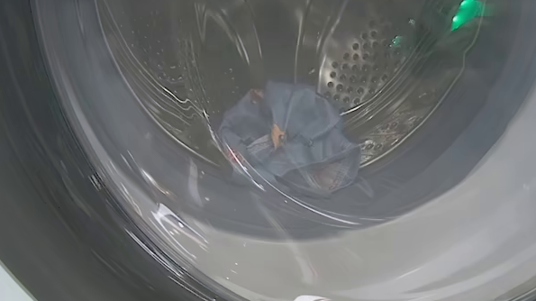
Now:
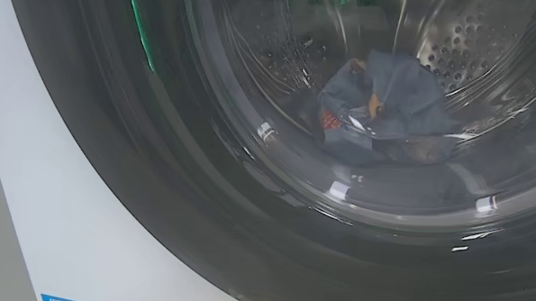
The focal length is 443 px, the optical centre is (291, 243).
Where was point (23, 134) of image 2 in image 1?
out of view
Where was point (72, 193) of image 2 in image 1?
out of view
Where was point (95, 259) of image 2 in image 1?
out of view
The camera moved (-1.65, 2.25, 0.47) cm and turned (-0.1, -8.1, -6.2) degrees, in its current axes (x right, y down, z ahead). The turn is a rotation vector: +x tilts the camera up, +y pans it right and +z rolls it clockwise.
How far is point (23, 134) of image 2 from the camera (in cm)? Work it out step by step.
Same point in image 1: out of view, so can't triangulate
Depth ≈ 32.4 cm
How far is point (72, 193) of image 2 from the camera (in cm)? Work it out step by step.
Same point in image 1: out of view, so can't triangulate
Depth ≈ 35.3 cm
